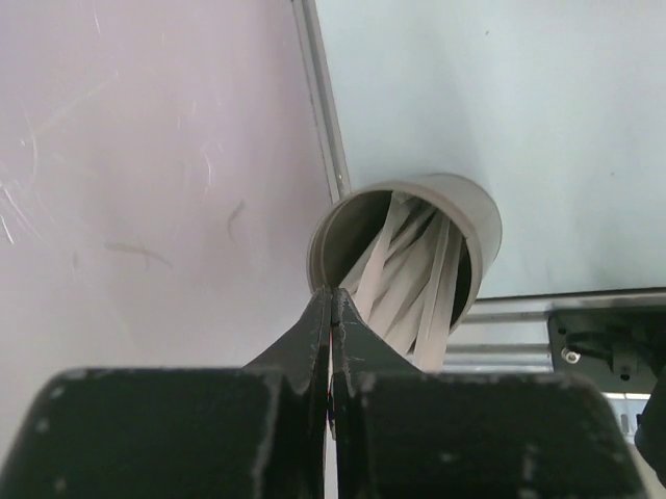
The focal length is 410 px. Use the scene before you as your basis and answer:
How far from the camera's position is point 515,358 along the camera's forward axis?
0.365 meters

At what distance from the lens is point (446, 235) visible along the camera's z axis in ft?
0.940

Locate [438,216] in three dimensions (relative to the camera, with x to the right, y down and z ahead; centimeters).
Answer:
(7.9, -2.8, 31.6)

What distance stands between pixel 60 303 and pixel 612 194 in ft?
1.229

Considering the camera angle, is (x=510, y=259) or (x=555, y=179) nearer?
(x=555, y=179)

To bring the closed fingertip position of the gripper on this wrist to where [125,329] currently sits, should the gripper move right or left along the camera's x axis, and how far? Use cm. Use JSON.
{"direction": "left", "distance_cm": 12.3}

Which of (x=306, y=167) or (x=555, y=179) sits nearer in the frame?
(x=555, y=179)

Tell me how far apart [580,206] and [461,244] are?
117 millimetres

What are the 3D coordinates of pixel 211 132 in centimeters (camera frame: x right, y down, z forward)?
(-9.7, -9.3, 31.5)

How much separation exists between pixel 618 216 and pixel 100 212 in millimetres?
361

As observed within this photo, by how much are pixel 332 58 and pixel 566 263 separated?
0.919 ft

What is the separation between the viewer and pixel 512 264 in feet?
1.152

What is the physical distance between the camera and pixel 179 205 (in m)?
0.283

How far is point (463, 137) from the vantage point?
0.348 metres

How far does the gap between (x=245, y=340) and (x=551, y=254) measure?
26.1 centimetres

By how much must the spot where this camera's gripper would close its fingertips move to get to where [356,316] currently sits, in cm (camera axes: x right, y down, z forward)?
(0.7, 0.1, -3.3)

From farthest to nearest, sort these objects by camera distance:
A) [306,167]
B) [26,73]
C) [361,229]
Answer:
[306,167] → [361,229] → [26,73]

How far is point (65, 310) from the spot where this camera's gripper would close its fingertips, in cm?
15.3

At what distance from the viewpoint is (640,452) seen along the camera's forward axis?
233 mm

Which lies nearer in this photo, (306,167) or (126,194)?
(126,194)

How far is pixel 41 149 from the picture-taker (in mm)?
208

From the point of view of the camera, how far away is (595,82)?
0.981 feet

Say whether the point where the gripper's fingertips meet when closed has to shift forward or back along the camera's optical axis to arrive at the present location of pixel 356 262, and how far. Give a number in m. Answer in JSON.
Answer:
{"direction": "forward", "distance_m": 0.135}

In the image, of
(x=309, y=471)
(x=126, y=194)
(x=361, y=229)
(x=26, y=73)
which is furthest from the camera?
(x=361, y=229)

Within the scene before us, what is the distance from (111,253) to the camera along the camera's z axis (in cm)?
23.6

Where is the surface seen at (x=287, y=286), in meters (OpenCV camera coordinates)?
(-0.046, 0.031, 0.380)

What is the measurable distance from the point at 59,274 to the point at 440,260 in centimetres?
22.0
